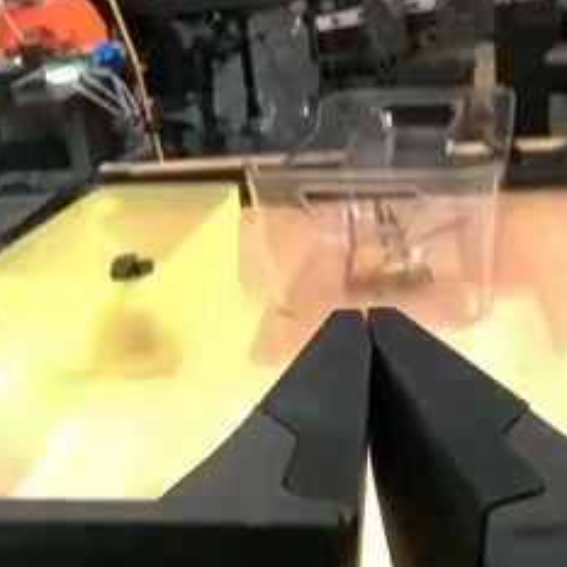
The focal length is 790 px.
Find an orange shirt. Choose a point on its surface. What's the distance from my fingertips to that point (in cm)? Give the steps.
Where the fingertips would meet: at (359, 340), depth ≈ 11.0 cm
Orange shirt: at (54, 27), depth ≈ 282.2 cm
Forward = object depth − fingertip depth = 282.2 − 11.0 = 271.2 cm
Right of the fingertips ≈ -84.1 cm
Down from the fingertips ≈ -64.7 cm
Total distance = √(forward² + right² + down²) = √(271.2² + (-84.1)² + (-64.7)²) = 291.2 cm
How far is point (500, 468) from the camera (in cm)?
6.3
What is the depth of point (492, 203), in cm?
47.8
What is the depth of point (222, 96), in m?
3.627
